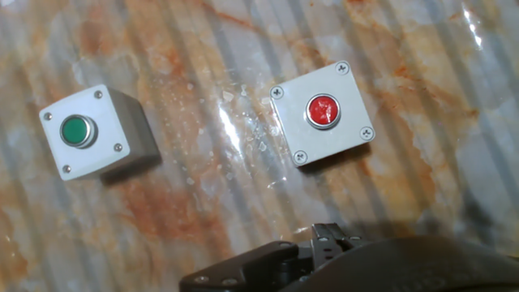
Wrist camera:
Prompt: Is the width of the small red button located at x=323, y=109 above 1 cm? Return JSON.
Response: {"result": true}

